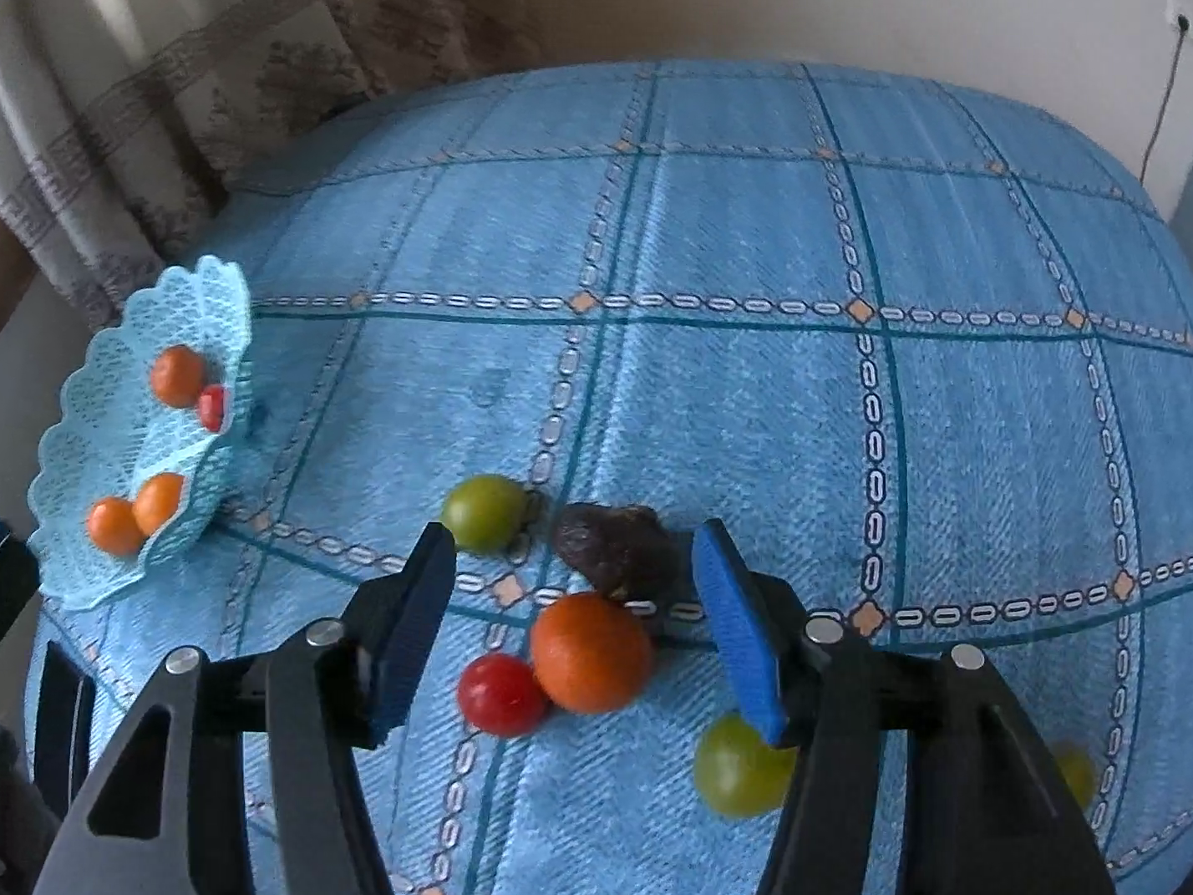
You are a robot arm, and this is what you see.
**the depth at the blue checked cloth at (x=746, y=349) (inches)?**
8.1

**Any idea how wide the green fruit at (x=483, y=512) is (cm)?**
2.8

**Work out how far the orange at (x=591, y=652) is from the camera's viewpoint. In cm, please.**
12.8

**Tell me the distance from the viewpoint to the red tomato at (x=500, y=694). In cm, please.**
13.6

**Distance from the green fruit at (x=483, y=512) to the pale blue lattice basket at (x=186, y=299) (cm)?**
25.5

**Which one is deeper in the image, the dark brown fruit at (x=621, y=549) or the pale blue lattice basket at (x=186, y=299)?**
pale blue lattice basket

